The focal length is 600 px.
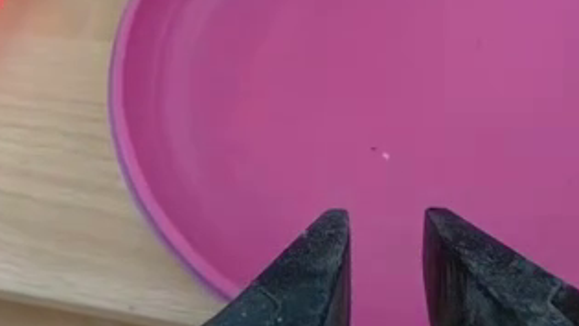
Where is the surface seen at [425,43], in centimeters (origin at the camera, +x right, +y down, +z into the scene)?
(4.6, -4.1, 19.9)

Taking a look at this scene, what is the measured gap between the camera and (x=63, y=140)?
0.204 metres

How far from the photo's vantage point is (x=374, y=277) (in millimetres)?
153

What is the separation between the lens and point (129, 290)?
6.94 inches

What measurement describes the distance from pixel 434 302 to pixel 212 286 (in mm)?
62

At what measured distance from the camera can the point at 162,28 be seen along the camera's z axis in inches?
7.69

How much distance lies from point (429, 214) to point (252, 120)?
0.094m

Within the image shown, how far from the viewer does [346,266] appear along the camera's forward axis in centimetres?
8.8

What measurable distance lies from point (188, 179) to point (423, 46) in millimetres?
90

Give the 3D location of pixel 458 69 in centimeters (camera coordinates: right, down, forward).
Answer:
(5.6, -3.1, 19.2)

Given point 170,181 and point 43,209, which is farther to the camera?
point 43,209

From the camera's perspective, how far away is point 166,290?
175 millimetres

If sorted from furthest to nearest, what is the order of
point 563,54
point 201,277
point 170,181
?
1. point 563,54
2. point 170,181
3. point 201,277

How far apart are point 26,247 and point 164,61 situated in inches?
2.75

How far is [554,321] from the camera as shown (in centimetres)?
6.4

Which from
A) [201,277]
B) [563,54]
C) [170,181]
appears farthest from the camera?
[563,54]

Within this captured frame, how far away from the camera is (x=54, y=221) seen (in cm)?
19.0

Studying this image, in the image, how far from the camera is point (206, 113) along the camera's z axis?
187 millimetres

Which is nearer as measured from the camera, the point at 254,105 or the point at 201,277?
the point at 201,277

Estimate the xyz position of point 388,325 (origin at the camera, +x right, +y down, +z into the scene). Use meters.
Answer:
(0.024, 0.038, 0.141)

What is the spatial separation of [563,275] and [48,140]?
164 mm

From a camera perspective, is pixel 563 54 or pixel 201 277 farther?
pixel 563 54

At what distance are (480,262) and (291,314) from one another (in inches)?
1.15
